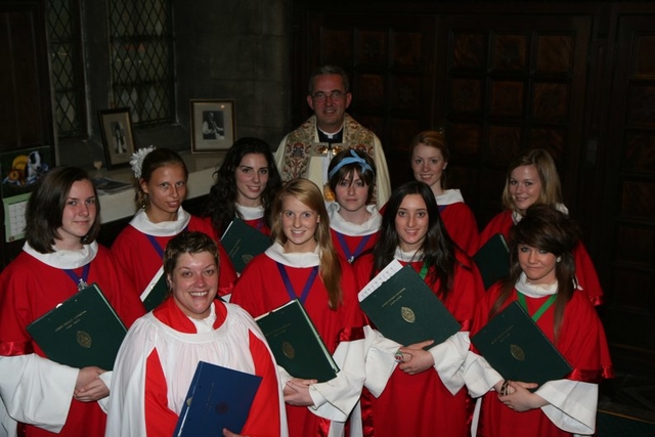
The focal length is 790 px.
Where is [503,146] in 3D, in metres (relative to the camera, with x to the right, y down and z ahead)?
(1.38, -0.56, 6.20)

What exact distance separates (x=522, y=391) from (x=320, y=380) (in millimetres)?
881

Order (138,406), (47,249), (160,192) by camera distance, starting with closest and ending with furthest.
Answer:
(138,406)
(47,249)
(160,192)

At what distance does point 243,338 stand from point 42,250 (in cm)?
101

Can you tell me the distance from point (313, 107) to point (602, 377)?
2.91 m

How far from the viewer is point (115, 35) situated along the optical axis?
657 centimetres

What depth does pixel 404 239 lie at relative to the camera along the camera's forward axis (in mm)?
3674

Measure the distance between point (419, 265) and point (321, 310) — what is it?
0.51 meters

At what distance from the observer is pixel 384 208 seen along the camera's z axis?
468 centimetres

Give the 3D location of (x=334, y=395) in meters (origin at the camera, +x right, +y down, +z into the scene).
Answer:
(0.03, 0.79, 3.52)

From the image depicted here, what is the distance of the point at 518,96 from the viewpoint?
605cm

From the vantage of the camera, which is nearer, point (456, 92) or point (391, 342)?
point (391, 342)

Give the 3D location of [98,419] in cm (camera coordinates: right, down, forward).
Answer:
(-103, 91, 355)

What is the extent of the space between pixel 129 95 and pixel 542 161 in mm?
3858

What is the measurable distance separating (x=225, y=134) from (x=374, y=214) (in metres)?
2.97

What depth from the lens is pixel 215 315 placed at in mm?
3064

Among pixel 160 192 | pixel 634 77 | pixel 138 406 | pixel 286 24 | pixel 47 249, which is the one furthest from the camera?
pixel 286 24

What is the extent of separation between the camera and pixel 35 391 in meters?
3.28

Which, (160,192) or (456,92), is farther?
(456,92)

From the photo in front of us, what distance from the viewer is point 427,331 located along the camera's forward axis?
139 inches

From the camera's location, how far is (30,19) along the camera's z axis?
4633 mm

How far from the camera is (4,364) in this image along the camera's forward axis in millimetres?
3250

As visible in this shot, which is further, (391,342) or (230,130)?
(230,130)
